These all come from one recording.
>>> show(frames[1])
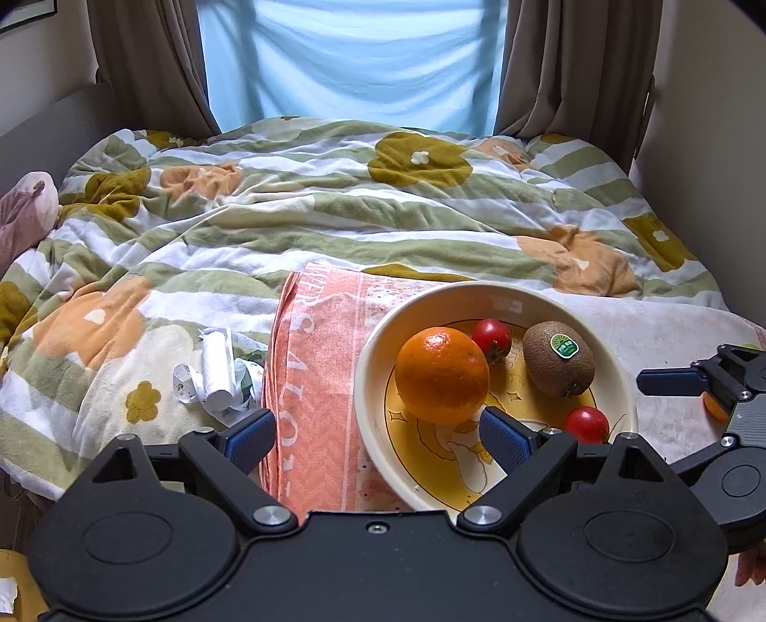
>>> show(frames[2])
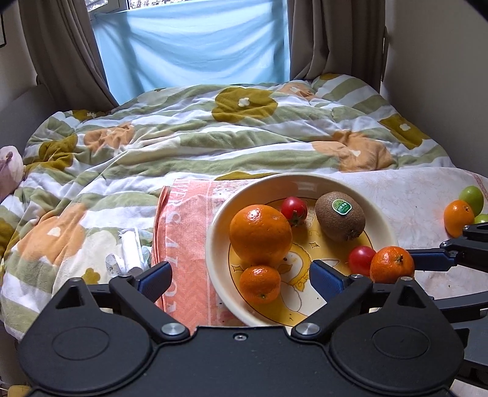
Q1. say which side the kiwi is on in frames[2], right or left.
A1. Right

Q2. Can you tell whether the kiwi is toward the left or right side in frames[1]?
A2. Right

